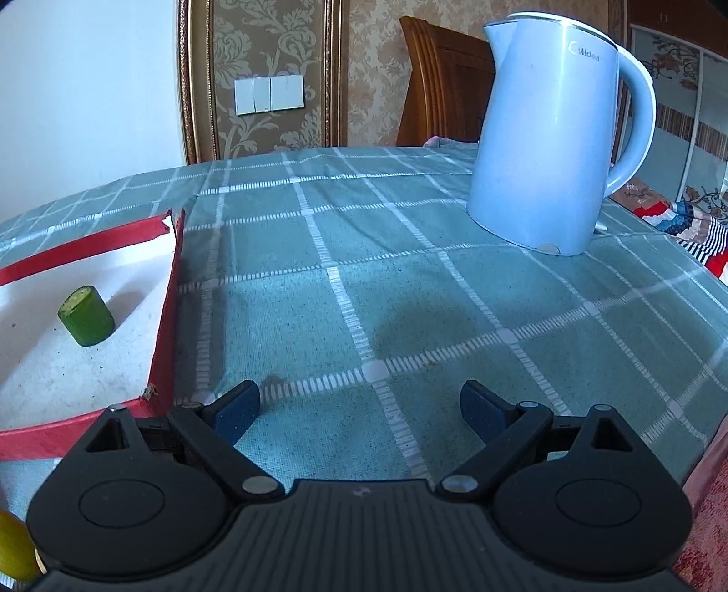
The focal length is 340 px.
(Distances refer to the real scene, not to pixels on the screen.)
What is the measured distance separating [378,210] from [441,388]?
8.64 inches

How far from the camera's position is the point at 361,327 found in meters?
0.20

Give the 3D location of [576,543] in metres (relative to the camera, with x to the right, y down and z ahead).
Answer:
(0.034, 0.038, 0.035)

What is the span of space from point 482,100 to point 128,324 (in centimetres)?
119.3

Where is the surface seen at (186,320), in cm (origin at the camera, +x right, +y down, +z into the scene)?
(-11.1, 1.1, 19.6)

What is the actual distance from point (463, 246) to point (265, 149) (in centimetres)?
65.7

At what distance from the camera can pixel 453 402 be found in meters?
0.16

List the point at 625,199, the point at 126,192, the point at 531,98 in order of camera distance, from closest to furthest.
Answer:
the point at 531,98, the point at 126,192, the point at 625,199

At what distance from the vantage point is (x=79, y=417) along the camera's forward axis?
9.7 cm

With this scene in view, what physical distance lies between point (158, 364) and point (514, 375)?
0.591 ft

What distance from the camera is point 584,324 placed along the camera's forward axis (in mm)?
207

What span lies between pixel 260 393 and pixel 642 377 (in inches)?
9.37

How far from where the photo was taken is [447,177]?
0.44 meters

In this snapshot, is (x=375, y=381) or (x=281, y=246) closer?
(x=375, y=381)

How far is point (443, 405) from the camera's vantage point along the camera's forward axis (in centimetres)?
15.7

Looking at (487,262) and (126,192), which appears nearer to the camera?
(487,262)

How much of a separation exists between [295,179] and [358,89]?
63.4cm

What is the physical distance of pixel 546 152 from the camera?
24.6cm

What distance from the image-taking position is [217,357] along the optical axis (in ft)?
0.57

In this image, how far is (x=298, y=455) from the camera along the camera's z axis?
13.4 cm

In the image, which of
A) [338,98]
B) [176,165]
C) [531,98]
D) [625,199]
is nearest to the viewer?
[531,98]

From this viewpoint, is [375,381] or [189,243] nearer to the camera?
[375,381]

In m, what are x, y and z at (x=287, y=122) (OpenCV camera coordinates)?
(-0.181, -0.444, 0.742)
